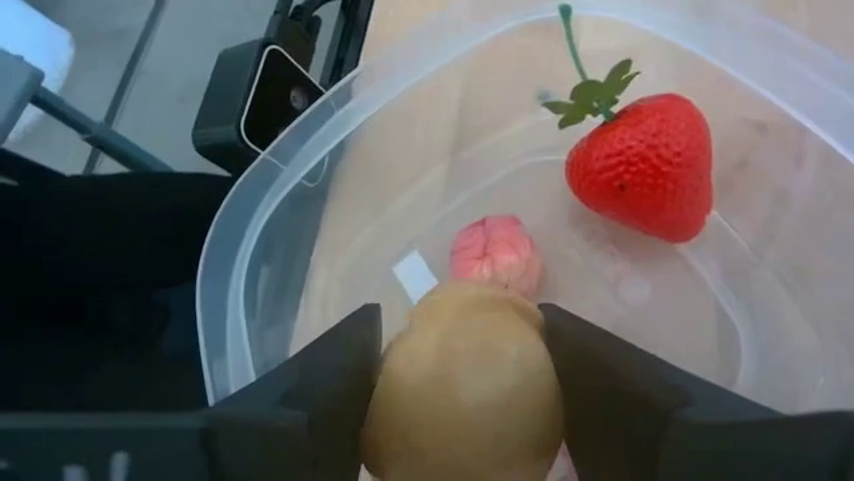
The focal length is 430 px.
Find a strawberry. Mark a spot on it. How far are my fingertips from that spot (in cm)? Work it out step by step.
Where the fingertips would meet: at (465, 316), depth ≈ 10.9 cm
Strawberry: at (637, 163), depth ≈ 11.2 cm
Ahead = object depth − fingertip depth = 11.2 − 10.9 = 0.3 cm
Right of the fingertips ≈ 4.5 cm
Down from the fingertips ≈ -3.9 cm
Distance = √(ahead² + right² + down²) = √(0.3² + 4.5² + (-3.9)²) = 6.0 cm
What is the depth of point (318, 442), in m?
0.061
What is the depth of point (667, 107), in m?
0.110
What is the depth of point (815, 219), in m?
0.128
